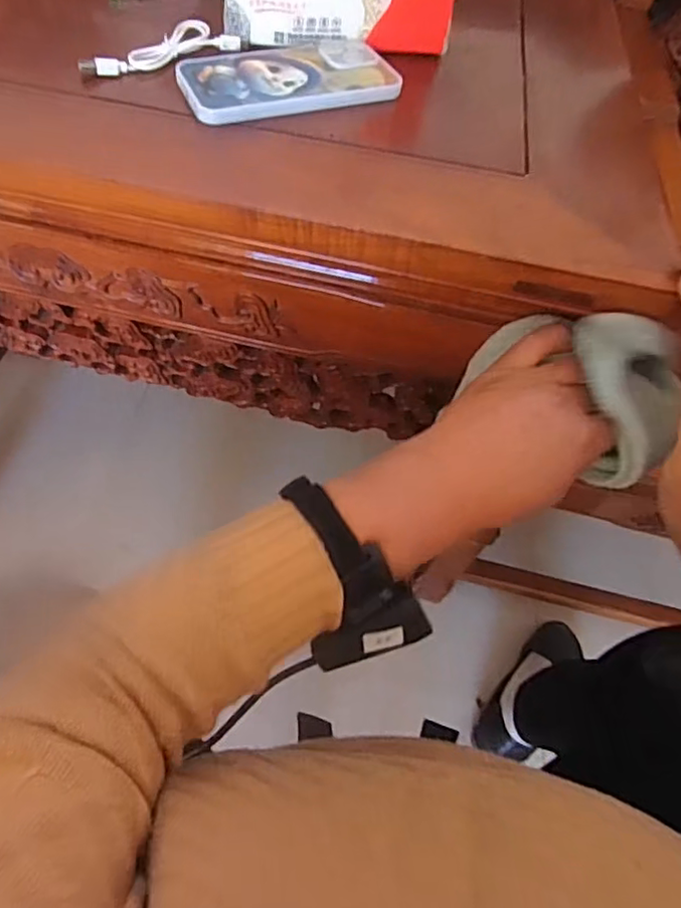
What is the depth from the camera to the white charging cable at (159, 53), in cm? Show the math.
Edges: (82, 74), (233, 35)
Actual span parallel to the image plane ≈ 11.7 cm
Span in the image = √((233 - 82)² + (74 - 35)²) = 156 px
Focal length ≈ 590 px
Depth = focal length × actual span / span in the image = 590 × 11.7 / 156 = 44.2 cm
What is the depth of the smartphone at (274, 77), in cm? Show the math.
Edges: (182, 95), (395, 69)
Actual span parallel to the image plane ≈ 15.6 cm
Span in the image = √((395 - 182)² + (95 - 69)²) = 215 px
Depth = focal length × actual span / span in the image = 590 × 15.6 / 215 = 42.8 cm
